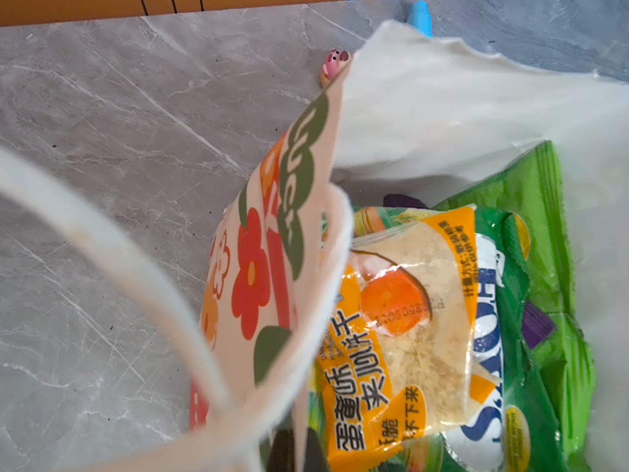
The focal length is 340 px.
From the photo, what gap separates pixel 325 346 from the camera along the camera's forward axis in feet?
0.435

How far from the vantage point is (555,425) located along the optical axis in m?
0.142

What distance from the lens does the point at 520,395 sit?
151mm

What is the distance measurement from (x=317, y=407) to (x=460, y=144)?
144 millimetres

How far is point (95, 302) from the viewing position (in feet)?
1.050

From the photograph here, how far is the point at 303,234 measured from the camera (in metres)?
0.080

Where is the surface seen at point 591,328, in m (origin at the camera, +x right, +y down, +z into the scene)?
(0.125, 0.039, 0.159)

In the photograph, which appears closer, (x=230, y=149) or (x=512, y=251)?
(x=512, y=251)

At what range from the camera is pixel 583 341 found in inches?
6.06

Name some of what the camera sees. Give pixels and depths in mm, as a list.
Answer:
- orange packet (396, 325): 132 mm

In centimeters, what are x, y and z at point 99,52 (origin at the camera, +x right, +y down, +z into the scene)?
(-26.0, -20.6, 40.8)

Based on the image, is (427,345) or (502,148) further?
(502,148)

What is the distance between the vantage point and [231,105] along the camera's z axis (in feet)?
1.345

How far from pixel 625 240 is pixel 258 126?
0.344m

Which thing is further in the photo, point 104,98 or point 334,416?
point 104,98

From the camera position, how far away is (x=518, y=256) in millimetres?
177

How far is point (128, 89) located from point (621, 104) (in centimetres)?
44.0

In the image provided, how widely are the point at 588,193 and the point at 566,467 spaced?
0.388ft
